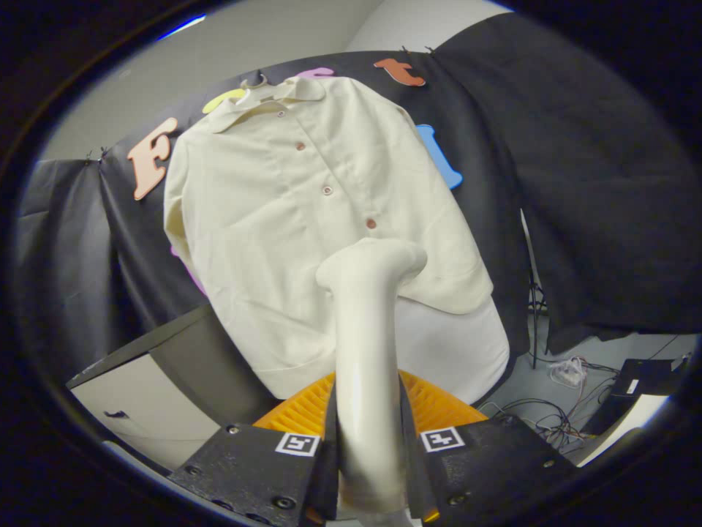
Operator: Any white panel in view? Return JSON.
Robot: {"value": true}
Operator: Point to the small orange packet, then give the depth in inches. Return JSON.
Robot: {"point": null, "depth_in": null}
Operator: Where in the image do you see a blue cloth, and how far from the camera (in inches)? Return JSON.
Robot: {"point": null, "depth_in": null}
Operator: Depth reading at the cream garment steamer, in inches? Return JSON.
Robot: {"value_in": 4.4}
